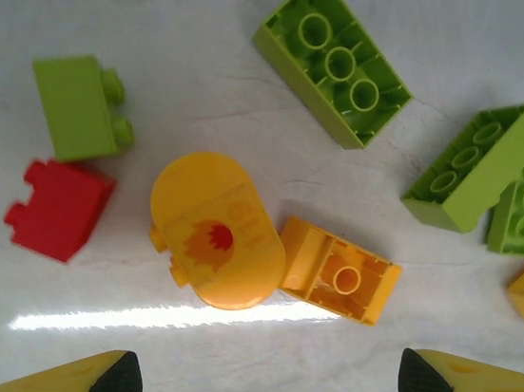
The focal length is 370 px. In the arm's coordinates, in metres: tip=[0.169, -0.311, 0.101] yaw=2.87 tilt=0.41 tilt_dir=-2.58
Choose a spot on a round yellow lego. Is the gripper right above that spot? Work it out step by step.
Round yellow lego: at (211, 220)
Where the gripper would land: (229, 300)
Gap right in the image ≈ -0.006 m
Gap up in the image ≈ 0.032 m
Image right, in the arm's axes = (cos(yaw), sin(yaw)) = (cos(2.87), sin(2.87)) = (-0.963, 0.268)
Image up, in the arm's axes = (-sin(yaw), cos(yaw)) = (-0.268, -0.963)
Move = gap right * image right + gap up * image up = -0.006 * (-0.963, 0.268) + 0.032 * (-0.268, -0.963) = (-0.003, -0.032) m
Goal = tip + move = (0.169, -0.311) + (-0.003, -0.032) = (0.166, -0.343) m
Distance to move = sqrt((-0.003)^2 + (-0.032)^2) = 0.032 m
Lined up (within 0.02 m)? 0.032 >= 0.02, so no
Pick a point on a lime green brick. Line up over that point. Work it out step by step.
Lime green brick: at (313, 42)
Where the gripper would land: (229, 300)
Gap right in the image ≈ 0.040 m
Gap up in the image ≈ 0.102 m
Image right, in the arm's axes = (cos(yaw), sin(yaw)) = (cos(2.87), sin(2.87)) = (-0.963, 0.268)
Image up, in the arm's axes = (-sin(yaw), cos(yaw)) = (-0.268, -0.963)
Move = gap right * image right + gap up * image up = 0.040 * (-0.963, 0.268) + 0.102 * (-0.268, -0.963) = (-0.066, -0.088) m
Goal = tip + move = (0.169, -0.311) + (-0.066, -0.088) = (0.103, -0.399) m
Distance to move = sqrt((-0.066)^2 + (-0.088)^2) = 0.110 m
Already lined up (within 0.02 m)? 0.110 >= 0.02, so no
